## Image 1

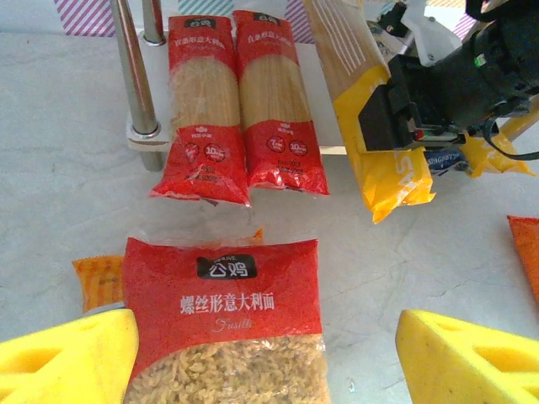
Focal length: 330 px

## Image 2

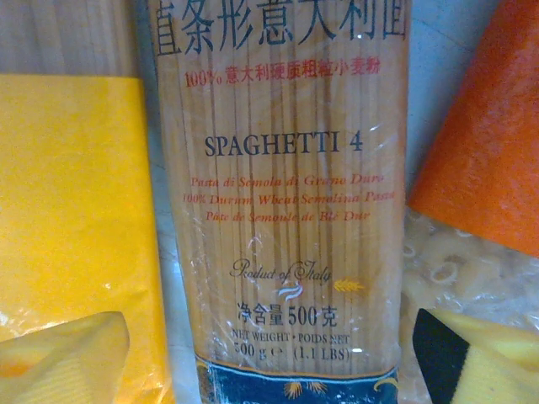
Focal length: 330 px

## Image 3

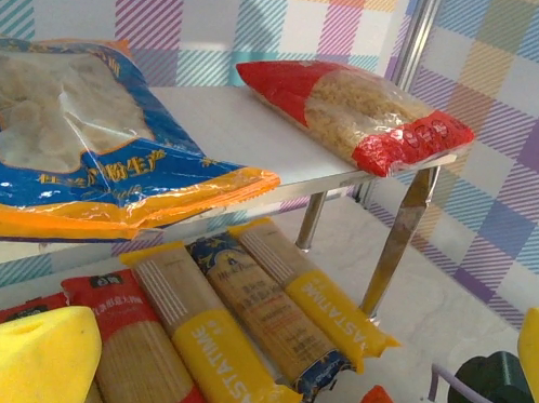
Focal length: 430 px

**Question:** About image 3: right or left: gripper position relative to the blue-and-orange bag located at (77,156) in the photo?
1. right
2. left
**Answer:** 1

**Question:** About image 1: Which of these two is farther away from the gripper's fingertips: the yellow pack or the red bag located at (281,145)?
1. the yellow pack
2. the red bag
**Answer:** 1

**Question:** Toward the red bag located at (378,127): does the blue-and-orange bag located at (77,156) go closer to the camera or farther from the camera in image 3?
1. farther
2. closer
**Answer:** 1

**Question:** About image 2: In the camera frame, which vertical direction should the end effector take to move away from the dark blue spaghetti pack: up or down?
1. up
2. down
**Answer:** 2

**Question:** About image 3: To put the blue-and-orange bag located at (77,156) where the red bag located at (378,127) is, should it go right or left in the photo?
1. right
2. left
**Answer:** 1

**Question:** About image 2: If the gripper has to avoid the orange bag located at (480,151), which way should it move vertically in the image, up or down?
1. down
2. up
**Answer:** 1

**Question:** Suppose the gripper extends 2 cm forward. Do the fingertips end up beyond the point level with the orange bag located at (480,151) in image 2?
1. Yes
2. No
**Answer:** 2

